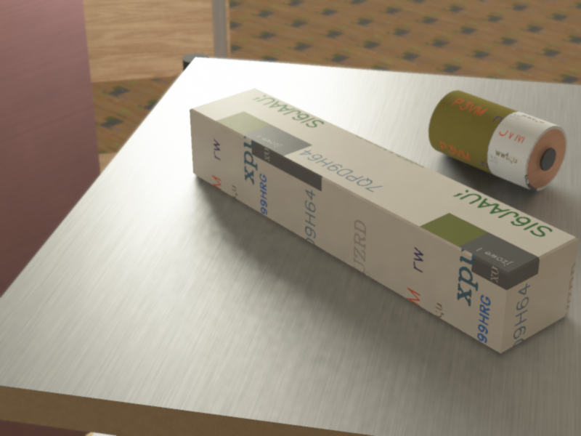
how far away is the point at x=415, y=208 from the camera in this shot
I need it in inches. Roughly is fine. 18 inches
Please report the distance between the lens and the point at x=3, y=136. I need it in inches. Roughly is fine. 47 inches
How far apart are the box seen at x=388, y=216 and the point at x=469, y=424 in real space, point to point, in inches? Roughly is fine. 4 inches
How far into the scene is the battery seen at x=498, y=139, counting from the camera, in inches? Roughly is fine. 21 inches
Please give distance of the point at x=77, y=432 from the battery seen at x=498, y=139. I need it in inches. Roughly is fine. 40 inches
